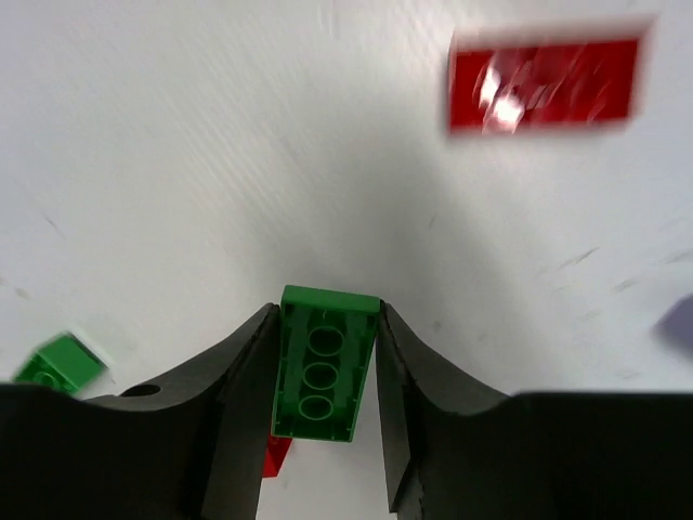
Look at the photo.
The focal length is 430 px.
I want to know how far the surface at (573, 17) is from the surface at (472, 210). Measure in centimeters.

Approx. 8.5 cm.

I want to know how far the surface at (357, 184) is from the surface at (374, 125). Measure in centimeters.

Approx. 2.8 cm.

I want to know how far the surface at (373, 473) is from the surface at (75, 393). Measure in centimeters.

Approx. 17.7 cm.

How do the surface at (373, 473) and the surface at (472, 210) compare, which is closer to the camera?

The surface at (472, 210).

